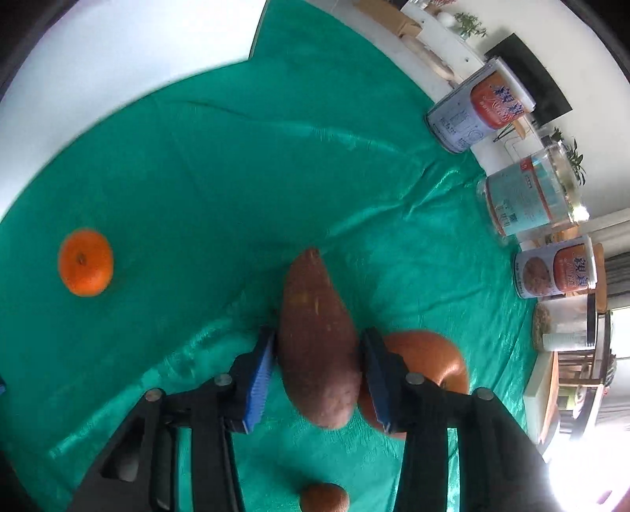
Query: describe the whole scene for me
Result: a dark two-fingered gripper is around a sweet potato on a green-covered surface, with a reddish-orange round fruit right beside it. a small orange fruit sits off to the left and a small brown one is near the bottom. cans and clear containers line the right edge, with plants and furniture in a bright room behind them.
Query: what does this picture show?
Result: a robot gripper with its fingers on either side of a sweet potato on a green cloth, with some fruit and containers around it.
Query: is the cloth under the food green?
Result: yes, the food is sitting on a green cloth.
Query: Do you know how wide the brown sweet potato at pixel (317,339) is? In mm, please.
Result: about 37 mm
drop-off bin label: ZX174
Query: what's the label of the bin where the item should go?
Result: the item should go in the bin labelled ZX174.
